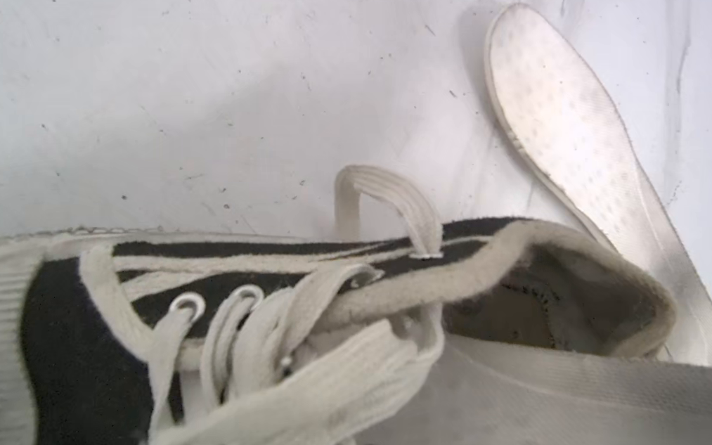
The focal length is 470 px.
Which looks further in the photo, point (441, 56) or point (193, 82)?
point (441, 56)

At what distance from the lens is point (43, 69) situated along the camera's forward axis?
0.15 metres

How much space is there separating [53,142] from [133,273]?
0.07m

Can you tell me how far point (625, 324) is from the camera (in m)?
0.16

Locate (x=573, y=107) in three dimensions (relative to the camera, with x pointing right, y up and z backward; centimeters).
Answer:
(11.7, 5.9, -26.0)

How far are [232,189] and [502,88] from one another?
0.14 meters

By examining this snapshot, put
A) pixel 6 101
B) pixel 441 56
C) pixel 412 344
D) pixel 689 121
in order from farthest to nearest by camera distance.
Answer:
pixel 689 121 → pixel 441 56 → pixel 6 101 → pixel 412 344

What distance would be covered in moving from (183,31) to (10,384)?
120 mm

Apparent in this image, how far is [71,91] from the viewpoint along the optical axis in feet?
0.49

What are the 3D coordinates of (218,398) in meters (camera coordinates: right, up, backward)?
(-0.025, -0.030, -0.088)

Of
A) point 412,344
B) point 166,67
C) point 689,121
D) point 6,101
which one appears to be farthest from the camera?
point 689,121

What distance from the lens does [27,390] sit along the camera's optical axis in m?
0.10

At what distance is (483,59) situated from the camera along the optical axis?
230mm

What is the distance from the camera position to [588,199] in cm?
25.7

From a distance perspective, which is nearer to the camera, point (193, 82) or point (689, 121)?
point (193, 82)

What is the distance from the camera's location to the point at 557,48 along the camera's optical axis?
253 millimetres

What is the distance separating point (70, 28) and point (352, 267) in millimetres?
128

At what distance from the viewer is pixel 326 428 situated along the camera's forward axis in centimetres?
7.9

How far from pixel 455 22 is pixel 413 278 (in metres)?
0.17

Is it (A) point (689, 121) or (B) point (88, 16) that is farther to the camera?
(A) point (689, 121)

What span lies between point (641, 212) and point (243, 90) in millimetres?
228

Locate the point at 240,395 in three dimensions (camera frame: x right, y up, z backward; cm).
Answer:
(-2.1, -2.9, -8.5)

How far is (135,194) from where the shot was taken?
15.5 centimetres
